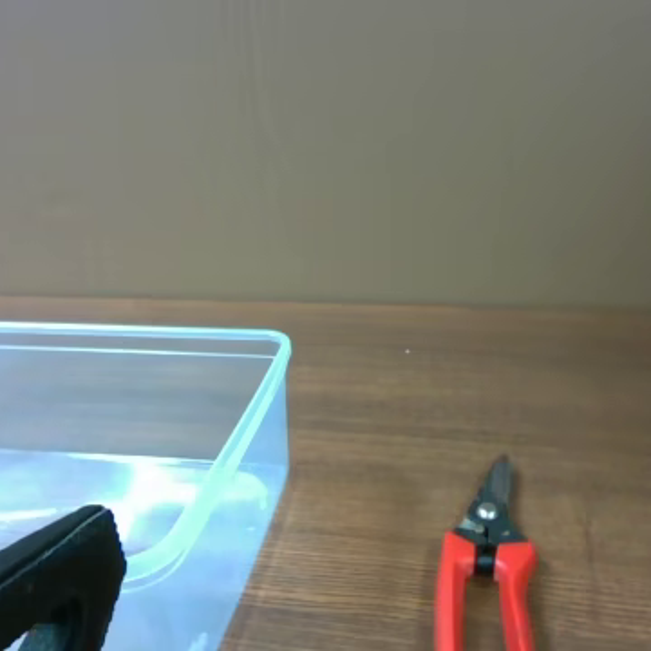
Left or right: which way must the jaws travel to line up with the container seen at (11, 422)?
Left.
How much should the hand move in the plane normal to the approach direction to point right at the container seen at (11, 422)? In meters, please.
Left 0.269 metres, down 0.153 metres.
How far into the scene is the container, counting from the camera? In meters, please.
0.393 metres.
